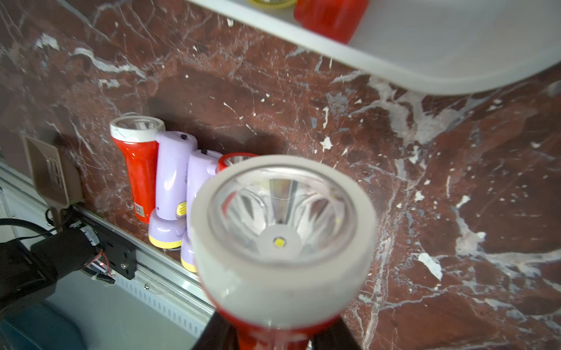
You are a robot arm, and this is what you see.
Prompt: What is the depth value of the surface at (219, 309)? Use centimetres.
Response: I'd estimate 6.3cm.

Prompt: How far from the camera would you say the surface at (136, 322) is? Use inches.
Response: Maybe 15.5in.

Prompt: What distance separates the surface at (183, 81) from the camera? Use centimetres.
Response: Close to 20.2cm.

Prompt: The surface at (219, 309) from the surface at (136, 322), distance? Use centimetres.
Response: 47.6cm

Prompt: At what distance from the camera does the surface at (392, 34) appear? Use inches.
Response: That's 5.3in.

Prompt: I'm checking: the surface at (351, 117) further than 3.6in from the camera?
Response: yes

